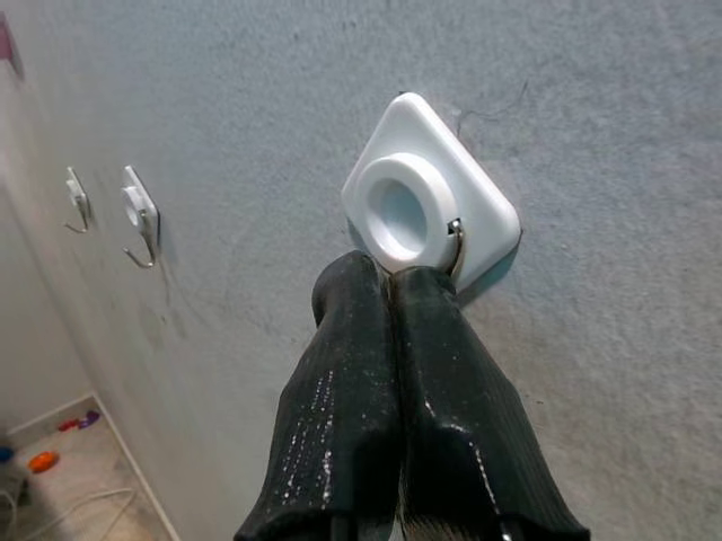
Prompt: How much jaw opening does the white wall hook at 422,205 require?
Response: 4.8cm

